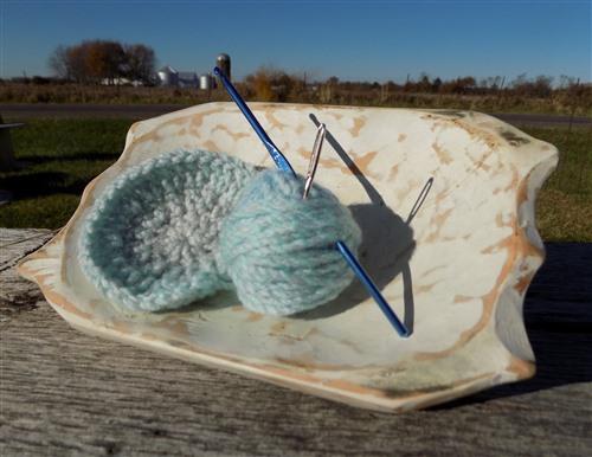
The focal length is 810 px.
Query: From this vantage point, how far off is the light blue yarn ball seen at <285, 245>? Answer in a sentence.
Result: The depth of the light blue yarn ball seen at <285, 245> is 36.8 centimetres.
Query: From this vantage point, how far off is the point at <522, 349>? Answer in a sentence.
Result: The depth of the point at <522, 349> is 31.6 centimetres.
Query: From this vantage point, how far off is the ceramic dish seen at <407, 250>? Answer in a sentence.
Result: The depth of the ceramic dish seen at <407, 250> is 40.7 centimetres.
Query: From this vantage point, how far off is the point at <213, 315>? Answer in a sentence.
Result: The depth of the point at <213, 315> is 38.9 centimetres.
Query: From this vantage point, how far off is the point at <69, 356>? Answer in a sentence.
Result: The depth of the point at <69, 356> is 38.0 centimetres.
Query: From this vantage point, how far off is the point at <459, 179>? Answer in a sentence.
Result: The depth of the point at <459, 179> is 40.4 centimetres.
